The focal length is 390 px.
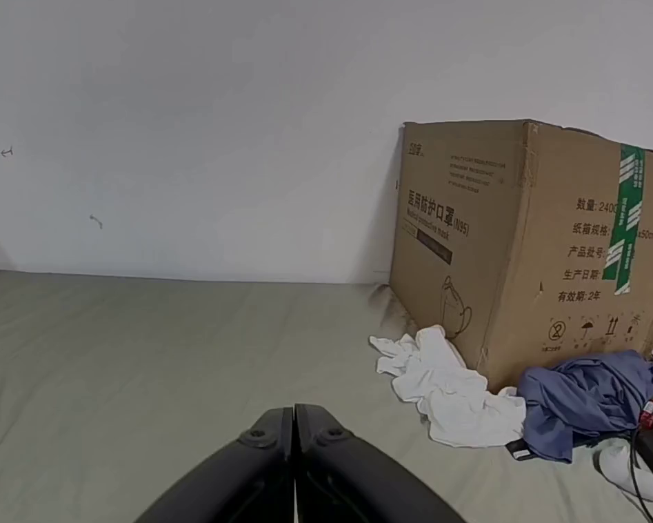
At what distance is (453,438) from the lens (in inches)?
21.62

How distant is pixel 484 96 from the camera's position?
1.091 meters

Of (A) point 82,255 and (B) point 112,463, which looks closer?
(B) point 112,463

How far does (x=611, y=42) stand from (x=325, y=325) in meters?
1.442

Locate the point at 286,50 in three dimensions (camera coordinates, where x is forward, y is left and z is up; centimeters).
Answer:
(98.2, 10.6, 58.4)

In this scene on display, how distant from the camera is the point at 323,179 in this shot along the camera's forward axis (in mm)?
1114

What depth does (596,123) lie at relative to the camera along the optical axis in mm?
1158

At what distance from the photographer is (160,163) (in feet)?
3.391

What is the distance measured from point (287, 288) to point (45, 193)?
0.822 meters

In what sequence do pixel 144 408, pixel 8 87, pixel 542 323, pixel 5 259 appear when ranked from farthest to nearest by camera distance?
pixel 5 259, pixel 8 87, pixel 542 323, pixel 144 408

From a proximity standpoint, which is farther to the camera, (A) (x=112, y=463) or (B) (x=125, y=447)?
(B) (x=125, y=447)

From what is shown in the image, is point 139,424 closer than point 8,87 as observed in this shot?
Yes

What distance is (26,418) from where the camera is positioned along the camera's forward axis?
18.56 inches

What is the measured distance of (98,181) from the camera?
1022mm

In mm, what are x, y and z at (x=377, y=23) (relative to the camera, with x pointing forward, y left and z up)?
(986, -156, 677)

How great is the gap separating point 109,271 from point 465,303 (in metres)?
1.025

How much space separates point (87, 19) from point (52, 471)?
1150mm

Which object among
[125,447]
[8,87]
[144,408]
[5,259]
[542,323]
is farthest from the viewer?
[5,259]

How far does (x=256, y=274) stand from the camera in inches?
46.30

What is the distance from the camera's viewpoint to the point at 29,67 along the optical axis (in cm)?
87.2

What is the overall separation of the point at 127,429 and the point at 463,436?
0.512 m

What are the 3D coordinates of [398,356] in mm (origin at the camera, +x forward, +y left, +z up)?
(762, -145, -189)

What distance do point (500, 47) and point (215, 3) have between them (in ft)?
2.878
